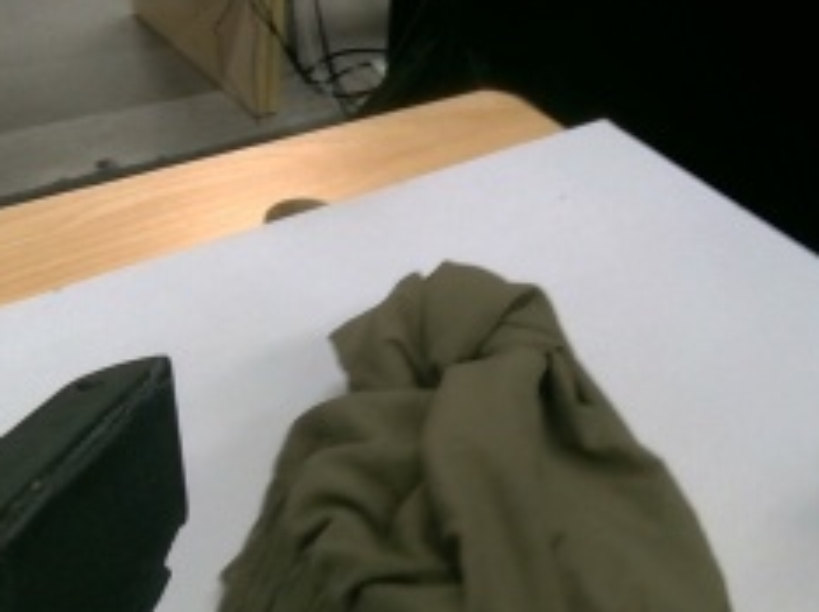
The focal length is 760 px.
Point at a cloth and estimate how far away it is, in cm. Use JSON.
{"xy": [477, 536], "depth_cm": 14.9}
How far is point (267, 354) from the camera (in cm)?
33.4
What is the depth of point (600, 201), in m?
0.484
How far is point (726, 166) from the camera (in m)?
1.106
